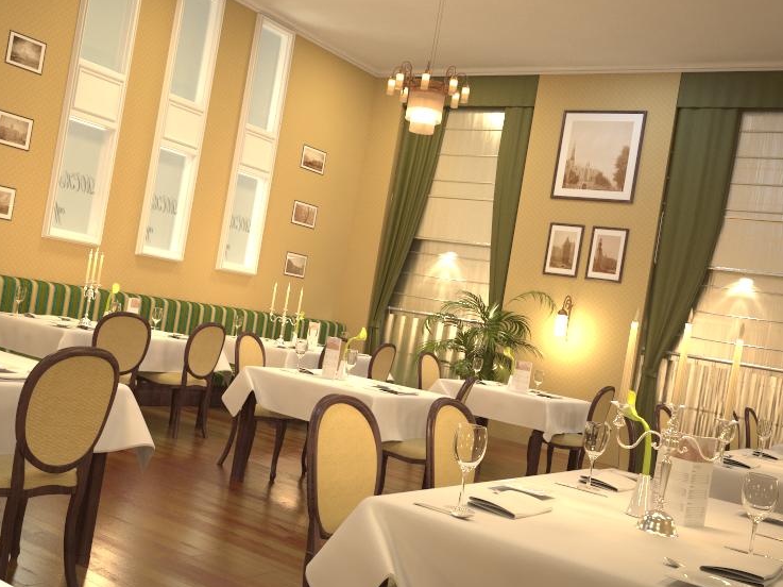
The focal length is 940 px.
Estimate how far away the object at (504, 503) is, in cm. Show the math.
Opposite edges: (472, 489), (549, 512)
Real size ≈ 22.6 cm
Size in the image = sqrt((549 - 472)^2 + (512 - 489)^2) = 80 px
Depth = focal length * real size / size in the image = 940 * 22.6 / 80 = 265.6 cm
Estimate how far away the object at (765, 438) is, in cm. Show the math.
Opposite edges: (766, 419), (761, 458)
Real size ≈ 23.4 cm
Size in the image = sqrt((766 - 761)^2 + (458 - 419)^2) = 39 px
Depth = focal length * real size / size in the image = 940 * 23.4 / 39 = 564.0 cm
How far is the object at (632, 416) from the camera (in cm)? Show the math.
Opposite edges: (633, 391), (633, 516)
Real size ≈ 38.9 cm
Size in the image = 516 - 391 = 125 px
Depth = focal length * real size / size in the image = 940 * 38.9 / 125 = 292.5 cm
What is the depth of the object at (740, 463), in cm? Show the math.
Opposite edges: (722, 458), (759, 467)
Real size ≈ 20.1 cm
Size in the image = sqrt((759 - 722)^2 + (467 - 458)^2) = 38 px
Depth = focal length * real size / size in the image = 940 * 20.1 / 38 = 497.2 cm
